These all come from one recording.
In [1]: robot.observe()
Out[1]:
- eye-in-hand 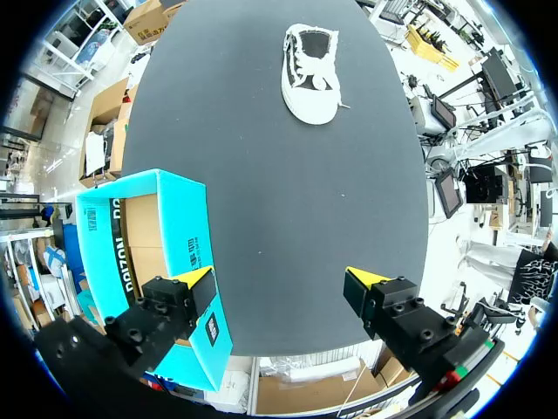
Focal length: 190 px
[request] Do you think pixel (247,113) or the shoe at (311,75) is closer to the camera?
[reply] The shoe at (311,75) is closest.
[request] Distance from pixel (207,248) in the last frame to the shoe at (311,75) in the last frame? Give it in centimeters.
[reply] About 33.7 centimeters, straight-line.
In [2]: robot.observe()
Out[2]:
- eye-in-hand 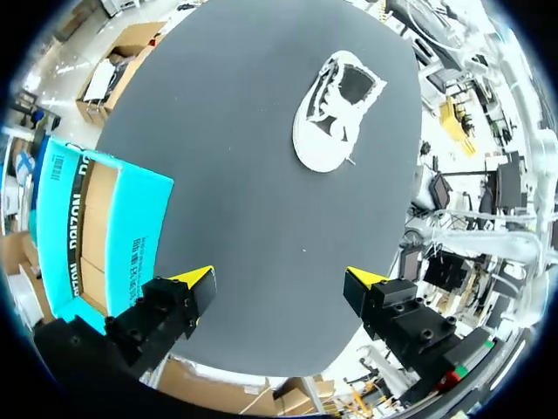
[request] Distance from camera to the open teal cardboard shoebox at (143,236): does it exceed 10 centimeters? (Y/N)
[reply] Y
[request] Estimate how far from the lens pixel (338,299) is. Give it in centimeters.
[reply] 32.6 centimeters from the camera.
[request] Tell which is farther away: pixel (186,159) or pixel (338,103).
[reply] pixel (186,159)
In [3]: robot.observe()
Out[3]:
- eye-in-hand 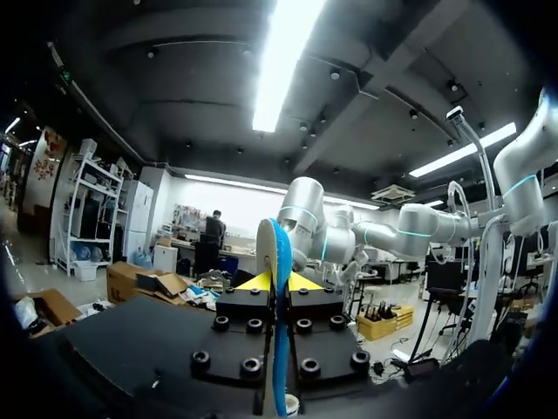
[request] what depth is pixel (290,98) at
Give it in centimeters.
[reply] Somewhere near 272.0 centimeters.
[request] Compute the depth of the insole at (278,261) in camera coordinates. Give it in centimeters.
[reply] The depth is 10.4 centimeters.
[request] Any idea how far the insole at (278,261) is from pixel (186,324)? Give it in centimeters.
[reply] Somewhere around 63.5 centimeters.
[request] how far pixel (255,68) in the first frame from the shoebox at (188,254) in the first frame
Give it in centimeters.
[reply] It comes to 37.0 centimeters.
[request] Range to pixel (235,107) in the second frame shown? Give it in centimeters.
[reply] Depth: 27.3 centimeters.
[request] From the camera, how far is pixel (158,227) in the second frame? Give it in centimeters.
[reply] Roughly 24.3 centimeters.
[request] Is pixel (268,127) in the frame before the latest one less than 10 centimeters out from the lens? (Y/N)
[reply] N
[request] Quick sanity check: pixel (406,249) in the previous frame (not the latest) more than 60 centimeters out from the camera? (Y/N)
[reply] Y
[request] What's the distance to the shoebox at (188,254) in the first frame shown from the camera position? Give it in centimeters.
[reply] I'd say 21.5 centimeters.
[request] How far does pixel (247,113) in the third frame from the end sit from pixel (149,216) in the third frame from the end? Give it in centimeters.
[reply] It comes to 27.8 centimeters.
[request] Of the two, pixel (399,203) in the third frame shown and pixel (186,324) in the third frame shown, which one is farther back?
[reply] I'd go with pixel (399,203) in the third frame shown.
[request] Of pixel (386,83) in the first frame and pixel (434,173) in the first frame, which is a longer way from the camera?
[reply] It's pixel (434,173) in the first frame.
